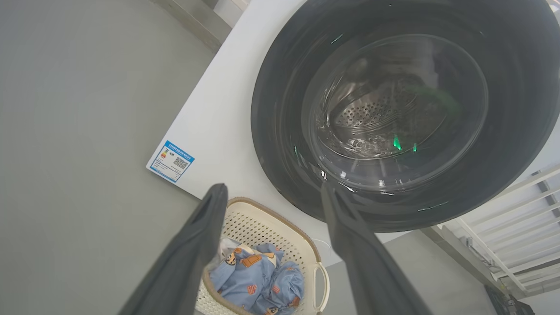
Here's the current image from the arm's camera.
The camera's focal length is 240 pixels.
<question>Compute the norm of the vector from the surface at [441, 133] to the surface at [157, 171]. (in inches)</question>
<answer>~23.2 inches</answer>
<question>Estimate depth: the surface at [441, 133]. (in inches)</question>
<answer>~17.4 inches</answer>
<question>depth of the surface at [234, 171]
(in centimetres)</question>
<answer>~51.3 centimetres</answer>
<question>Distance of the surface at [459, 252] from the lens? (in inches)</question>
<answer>~65.3 inches</answer>
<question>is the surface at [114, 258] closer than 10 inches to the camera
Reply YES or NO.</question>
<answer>NO</answer>
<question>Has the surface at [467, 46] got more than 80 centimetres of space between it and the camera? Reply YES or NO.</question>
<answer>NO</answer>
